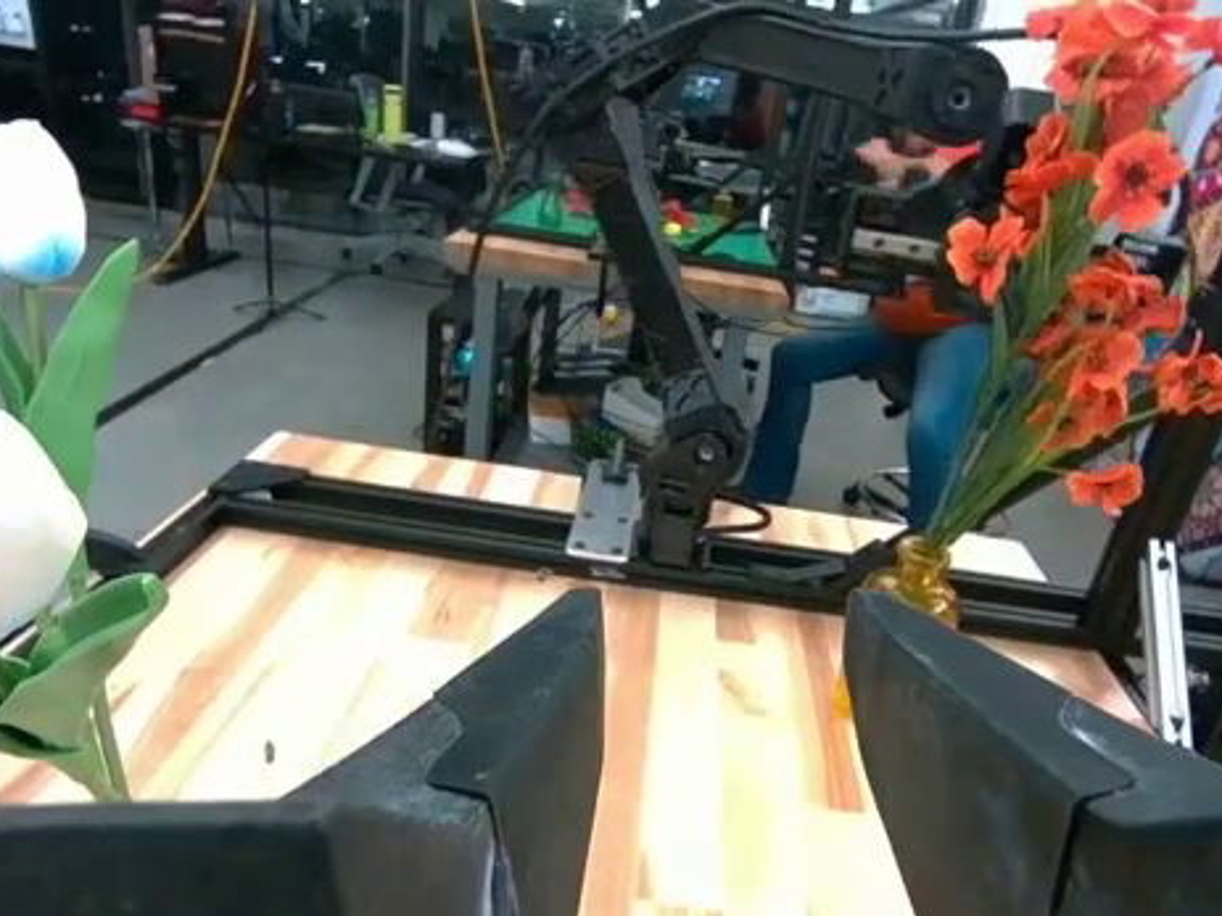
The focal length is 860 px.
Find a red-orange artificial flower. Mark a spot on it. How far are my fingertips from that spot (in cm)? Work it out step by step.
Where the fingertips would meet: at (727, 633), depth ≈ 11.0 cm
Red-orange artificial flower: at (1141, 170), depth ≈ 38.7 cm
Forward = object depth - fingertip depth = 38.7 - 11.0 = 27.7 cm
Right of the fingertips ≈ 21.5 cm
Down from the fingertips ≈ -16.2 cm
Total distance = √(forward² + right² + down²) = √(27.7² + 21.5² + (-16.2)²) = 38.6 cm
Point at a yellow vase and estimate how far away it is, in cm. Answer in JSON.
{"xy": [917, 579], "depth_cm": 54.4}
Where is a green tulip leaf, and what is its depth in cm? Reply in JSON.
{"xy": [9, 365], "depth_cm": 25.0}
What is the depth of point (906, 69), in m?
0.512
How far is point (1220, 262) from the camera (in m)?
0.583
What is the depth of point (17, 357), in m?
0.250
